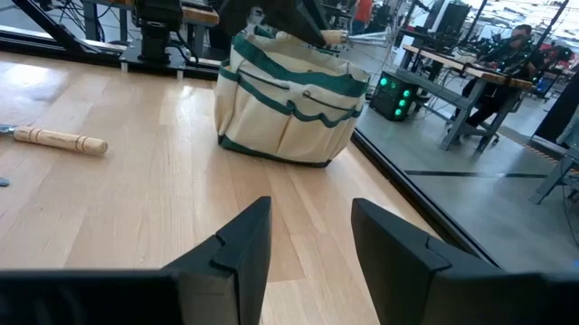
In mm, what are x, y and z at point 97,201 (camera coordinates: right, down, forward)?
(-185, 39, 283)

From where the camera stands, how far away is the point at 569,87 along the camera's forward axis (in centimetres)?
334.9

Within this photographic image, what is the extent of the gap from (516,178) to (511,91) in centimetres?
84.9

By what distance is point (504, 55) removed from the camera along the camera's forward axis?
273.0 cm

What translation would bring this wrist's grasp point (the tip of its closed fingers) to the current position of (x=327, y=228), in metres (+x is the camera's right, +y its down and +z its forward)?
(0.036, 0.057, 0.219)

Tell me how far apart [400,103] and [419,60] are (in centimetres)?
54.3

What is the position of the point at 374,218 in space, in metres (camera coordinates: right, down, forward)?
(0.026, 0.016, 0.085)

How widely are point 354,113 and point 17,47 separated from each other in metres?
0.641

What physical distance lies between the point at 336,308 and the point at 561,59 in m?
4.456

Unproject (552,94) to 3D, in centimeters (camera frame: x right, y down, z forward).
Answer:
(345.1, -88.2, 372.7)

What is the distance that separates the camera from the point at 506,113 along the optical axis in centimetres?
295.4

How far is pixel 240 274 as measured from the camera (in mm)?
64

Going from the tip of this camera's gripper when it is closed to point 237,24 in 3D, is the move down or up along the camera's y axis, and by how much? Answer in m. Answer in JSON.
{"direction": "up", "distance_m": 0.169}

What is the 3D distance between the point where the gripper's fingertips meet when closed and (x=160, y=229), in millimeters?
212

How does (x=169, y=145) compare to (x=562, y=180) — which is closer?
(x=169, y=145)

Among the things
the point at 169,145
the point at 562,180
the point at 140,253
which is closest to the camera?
the point at 140,253

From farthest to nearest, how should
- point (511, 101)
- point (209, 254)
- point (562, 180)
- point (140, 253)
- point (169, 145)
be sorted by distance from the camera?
point (511, 101) > point (562, 180) > point (169, 145) > point (140, 253) > point (209, 254)

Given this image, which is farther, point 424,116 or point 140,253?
point 424,116

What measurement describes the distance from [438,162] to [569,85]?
217.2 cm

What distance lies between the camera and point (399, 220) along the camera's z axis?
0.083 m

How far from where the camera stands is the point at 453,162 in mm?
2814

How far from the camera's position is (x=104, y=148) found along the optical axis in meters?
0.343

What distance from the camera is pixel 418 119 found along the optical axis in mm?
3750

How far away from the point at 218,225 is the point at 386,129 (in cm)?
310.1

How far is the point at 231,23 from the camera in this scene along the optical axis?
0.317m

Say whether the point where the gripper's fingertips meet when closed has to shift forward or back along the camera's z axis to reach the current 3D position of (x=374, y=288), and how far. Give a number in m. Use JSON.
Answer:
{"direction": "back", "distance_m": 0.024}
